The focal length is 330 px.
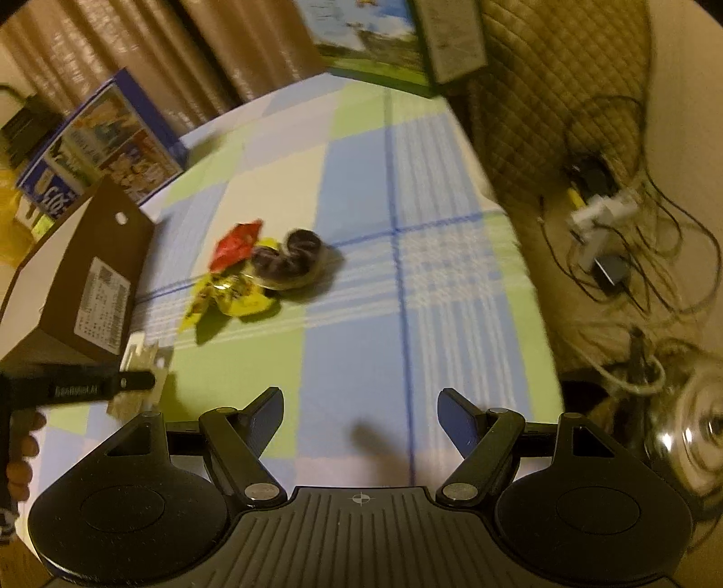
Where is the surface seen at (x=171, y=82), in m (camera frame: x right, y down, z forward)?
(-0.918, -1.111, 1.174)

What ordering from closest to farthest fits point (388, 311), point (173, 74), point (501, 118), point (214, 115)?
point (388, 311) → point (501, 118) → point (173, 74) → point (214, 115)

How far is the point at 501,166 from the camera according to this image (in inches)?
23.38

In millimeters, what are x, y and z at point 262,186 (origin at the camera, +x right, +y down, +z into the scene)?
(-116, -149, 374)

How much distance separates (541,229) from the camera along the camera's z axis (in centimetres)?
58.7

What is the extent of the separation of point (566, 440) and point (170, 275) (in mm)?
402

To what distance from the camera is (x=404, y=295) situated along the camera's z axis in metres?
0.241

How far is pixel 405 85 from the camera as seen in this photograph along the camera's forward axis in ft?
1.237

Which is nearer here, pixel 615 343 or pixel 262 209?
pixel 262 209

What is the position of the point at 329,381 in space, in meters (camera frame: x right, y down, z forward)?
(-0.021, 0.047, 0.226)

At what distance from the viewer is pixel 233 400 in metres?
0.242

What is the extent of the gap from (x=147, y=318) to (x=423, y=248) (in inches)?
12.08

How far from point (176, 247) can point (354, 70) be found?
1.243ft

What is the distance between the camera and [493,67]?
1.402 feet

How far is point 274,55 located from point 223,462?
1613mm

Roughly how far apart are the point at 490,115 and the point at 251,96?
126.0cm

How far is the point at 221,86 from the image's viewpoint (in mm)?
1233

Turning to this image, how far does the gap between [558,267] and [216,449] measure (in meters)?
0.621

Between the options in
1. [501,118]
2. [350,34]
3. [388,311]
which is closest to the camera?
[388,311]

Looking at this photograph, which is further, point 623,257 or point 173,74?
point 173,74

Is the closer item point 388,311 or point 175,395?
point 388,311

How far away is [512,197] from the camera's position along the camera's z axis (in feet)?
2.086

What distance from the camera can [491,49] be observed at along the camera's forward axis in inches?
15.76
